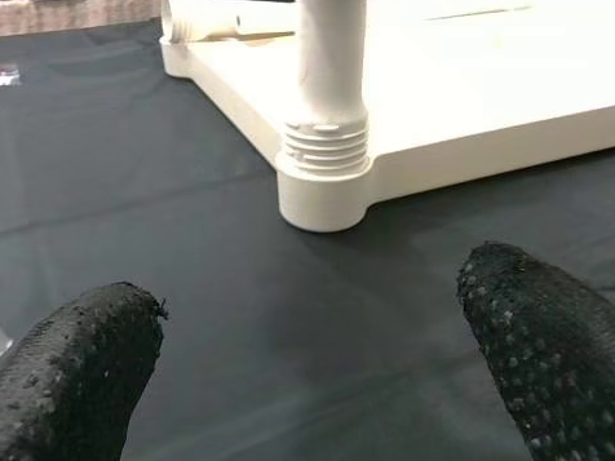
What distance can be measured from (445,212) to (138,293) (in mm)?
260

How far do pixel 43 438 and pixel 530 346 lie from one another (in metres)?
0.067

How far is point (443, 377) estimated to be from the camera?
21.4 centimetres

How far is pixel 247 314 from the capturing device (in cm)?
24.3

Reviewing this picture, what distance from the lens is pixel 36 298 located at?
0.248 metres

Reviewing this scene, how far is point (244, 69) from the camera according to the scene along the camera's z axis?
44.4cm

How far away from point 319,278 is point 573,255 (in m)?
0.139

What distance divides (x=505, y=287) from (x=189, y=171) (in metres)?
0.306

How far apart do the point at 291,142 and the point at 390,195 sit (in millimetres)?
78

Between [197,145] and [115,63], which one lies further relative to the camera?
[115,63]

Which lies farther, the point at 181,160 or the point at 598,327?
the point at 181,160

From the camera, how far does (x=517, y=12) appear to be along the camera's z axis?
66.0cm

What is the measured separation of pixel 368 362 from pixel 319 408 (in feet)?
0.106

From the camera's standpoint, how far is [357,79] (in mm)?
274

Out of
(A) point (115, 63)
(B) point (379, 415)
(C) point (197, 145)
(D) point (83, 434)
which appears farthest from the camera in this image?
(A) point (115, 63)

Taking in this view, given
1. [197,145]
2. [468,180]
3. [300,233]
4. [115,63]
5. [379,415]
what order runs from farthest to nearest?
[115,63] > [197,145] > [468,180] > [300,233] > [379,415]

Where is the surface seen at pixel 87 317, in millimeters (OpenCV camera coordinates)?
(-33, 13, 75)

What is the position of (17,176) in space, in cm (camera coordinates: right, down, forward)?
(-20.3, -3.8, 35.5)

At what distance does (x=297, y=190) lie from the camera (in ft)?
0.951

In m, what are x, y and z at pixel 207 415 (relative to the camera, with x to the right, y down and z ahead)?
(-0.038, 0.070, 0.194)

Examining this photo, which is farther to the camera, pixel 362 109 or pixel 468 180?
pixel 468 180

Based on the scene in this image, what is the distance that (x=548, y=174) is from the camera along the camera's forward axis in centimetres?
36.9

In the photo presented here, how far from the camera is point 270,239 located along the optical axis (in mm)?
296
